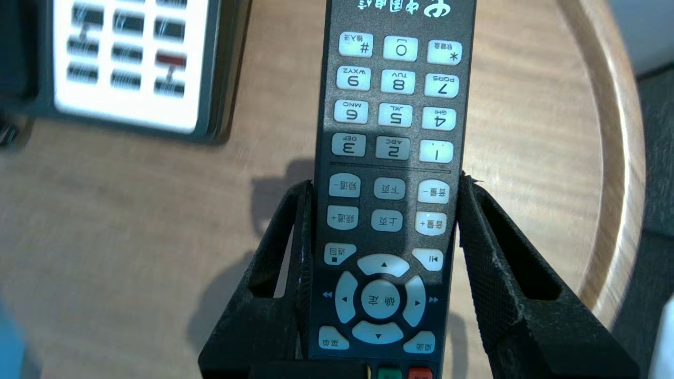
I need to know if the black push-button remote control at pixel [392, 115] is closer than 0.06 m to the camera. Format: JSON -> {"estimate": false}
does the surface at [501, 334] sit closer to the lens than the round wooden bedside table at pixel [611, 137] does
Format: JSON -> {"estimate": true}
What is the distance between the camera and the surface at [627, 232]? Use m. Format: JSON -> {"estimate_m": 0.176}
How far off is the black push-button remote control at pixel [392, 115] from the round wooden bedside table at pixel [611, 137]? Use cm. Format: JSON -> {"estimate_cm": 15.0}
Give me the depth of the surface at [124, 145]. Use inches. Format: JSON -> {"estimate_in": 7.9}
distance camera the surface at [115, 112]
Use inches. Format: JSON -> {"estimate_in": 6.7}
